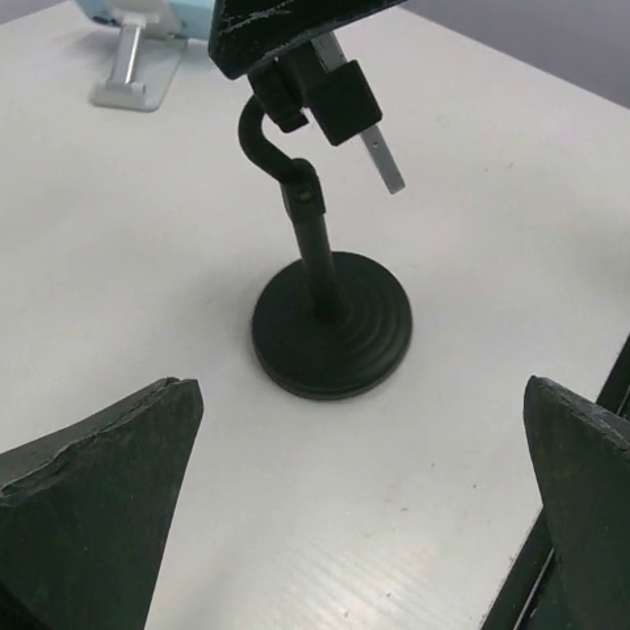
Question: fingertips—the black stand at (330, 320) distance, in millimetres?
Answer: 253 mm

